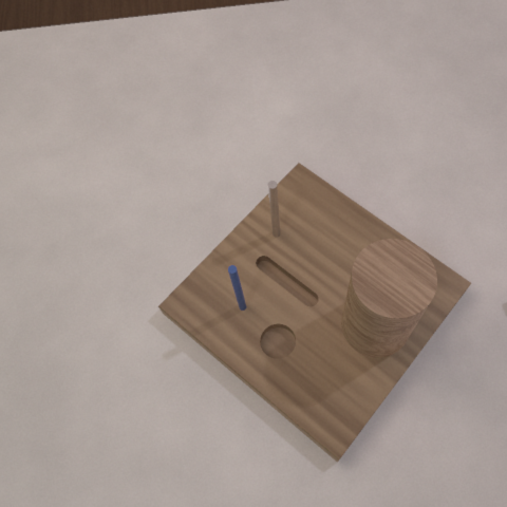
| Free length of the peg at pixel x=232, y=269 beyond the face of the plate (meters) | 0.054 |
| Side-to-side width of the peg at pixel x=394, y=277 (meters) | 0.038 |
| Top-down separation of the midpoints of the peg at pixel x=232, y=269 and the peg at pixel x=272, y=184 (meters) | 0.049 |
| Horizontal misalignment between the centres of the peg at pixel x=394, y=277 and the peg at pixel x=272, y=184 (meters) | 0.078 |
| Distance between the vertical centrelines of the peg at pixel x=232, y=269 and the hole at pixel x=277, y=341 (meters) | 0.028 |
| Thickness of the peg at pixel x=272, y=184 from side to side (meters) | 0.005 |
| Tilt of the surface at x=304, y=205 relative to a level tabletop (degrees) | 0 |
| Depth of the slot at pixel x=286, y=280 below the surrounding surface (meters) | 0.007 |
